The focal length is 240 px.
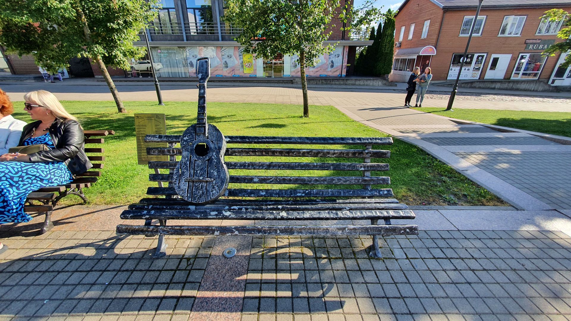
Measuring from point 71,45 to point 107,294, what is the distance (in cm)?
799

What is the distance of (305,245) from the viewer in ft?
8.74

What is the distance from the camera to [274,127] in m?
7.39

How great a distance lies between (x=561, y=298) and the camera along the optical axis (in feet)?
6.82

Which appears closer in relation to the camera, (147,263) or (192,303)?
(192,303)

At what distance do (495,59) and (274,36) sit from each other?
87.7ft

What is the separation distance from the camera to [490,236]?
2842 millimetres

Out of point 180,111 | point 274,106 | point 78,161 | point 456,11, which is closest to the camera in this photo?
point 78,161

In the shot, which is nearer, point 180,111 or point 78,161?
point 78,161

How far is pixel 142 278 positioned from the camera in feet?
7.20

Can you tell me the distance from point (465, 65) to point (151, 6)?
2756 cm

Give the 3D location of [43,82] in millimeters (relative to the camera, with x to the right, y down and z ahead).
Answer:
(-21525, -6964, 21391)

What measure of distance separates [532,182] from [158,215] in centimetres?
590

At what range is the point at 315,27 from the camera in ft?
24.8

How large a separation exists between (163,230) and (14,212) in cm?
175

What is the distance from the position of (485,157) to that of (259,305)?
6007 mm

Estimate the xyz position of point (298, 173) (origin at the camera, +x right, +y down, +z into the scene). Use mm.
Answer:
(241, 241, 4492)

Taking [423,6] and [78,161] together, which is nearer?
[78,161]

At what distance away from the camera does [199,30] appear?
23391mm

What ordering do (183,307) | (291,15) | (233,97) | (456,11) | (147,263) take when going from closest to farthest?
(183,307)
(147,263)
(291,15)
(233,97)
(456,11)

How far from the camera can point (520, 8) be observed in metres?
21.8

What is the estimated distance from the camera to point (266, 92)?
1644 centimetres

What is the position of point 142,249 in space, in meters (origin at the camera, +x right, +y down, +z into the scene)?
(-1.51, 0.93, 2.53)
